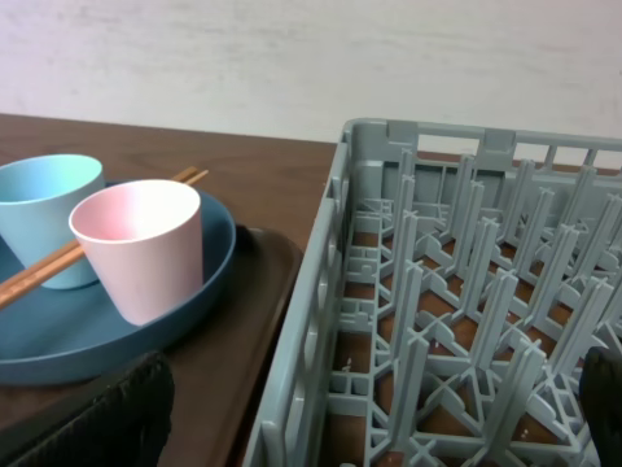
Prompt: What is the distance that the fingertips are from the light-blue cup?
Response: 11.2 inches

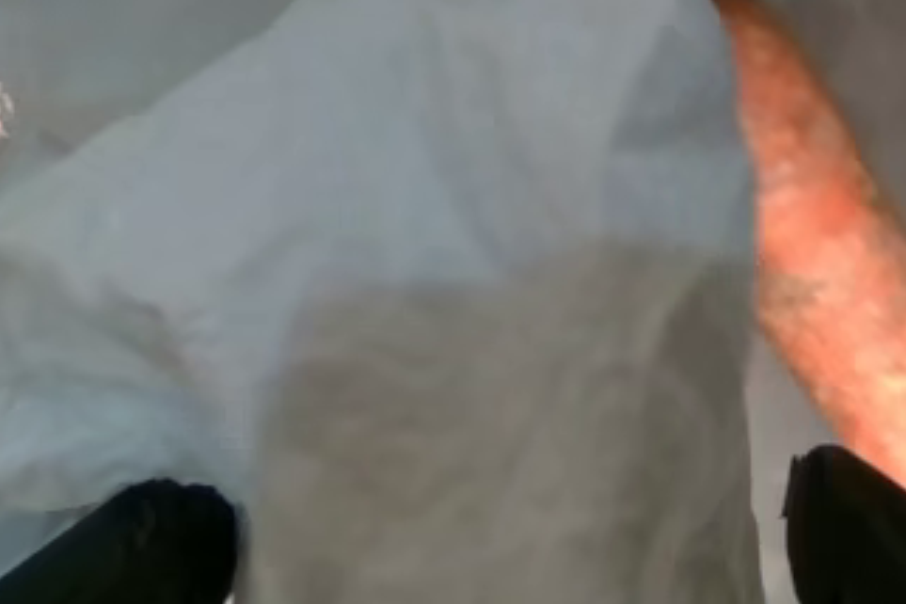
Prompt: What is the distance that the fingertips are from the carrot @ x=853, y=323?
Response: 2.3 inches

